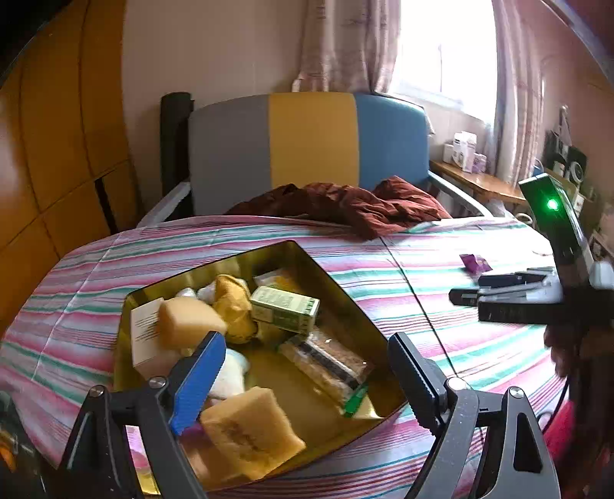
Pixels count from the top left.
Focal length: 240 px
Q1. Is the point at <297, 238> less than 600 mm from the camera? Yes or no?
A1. Yes.

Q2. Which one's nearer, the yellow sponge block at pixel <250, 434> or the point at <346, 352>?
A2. The yellow sponge block at pixel <250, 434>.

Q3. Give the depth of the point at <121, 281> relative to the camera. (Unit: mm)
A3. 371 mm.

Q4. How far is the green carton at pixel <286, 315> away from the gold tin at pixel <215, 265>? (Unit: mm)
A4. 147 mm.

